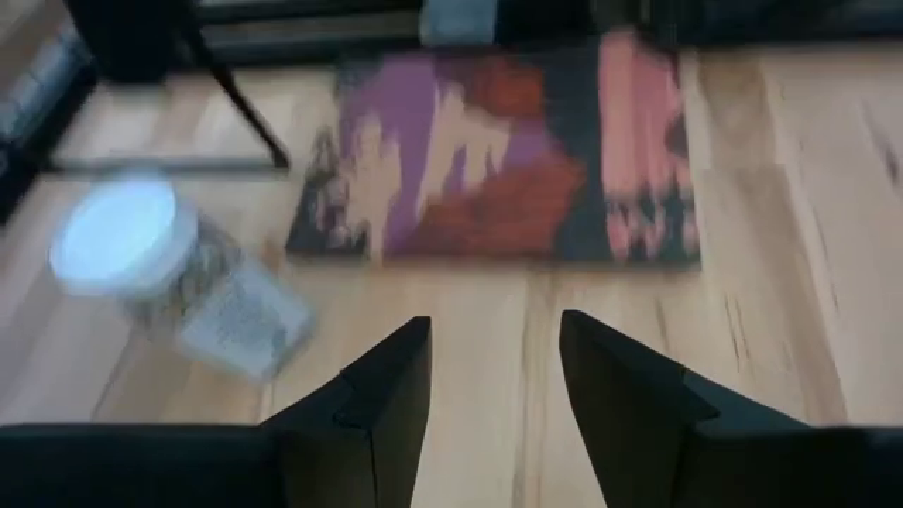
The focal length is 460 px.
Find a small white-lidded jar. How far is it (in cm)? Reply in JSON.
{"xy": [138, 251], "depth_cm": 14.3}
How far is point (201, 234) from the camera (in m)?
0.159
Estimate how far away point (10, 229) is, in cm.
31.0
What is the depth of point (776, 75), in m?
0.271
